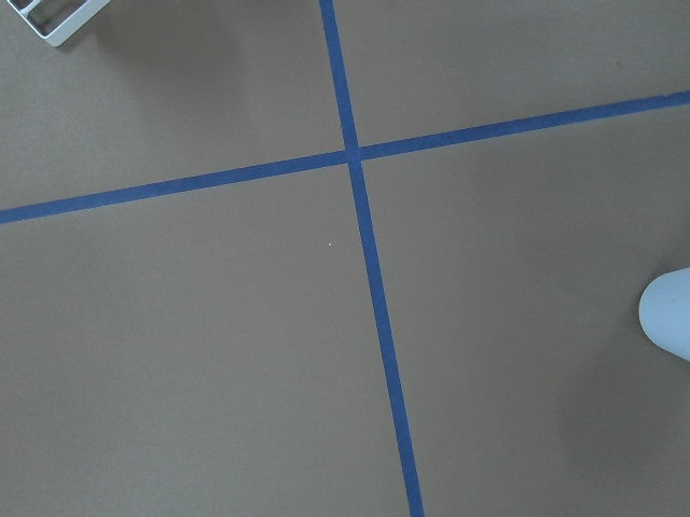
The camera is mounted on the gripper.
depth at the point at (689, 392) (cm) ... 36.1
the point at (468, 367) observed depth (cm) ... 36.3
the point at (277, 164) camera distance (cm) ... 36.9
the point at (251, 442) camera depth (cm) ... 36.4
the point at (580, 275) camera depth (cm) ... 36.4
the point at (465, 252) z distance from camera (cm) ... 36.6
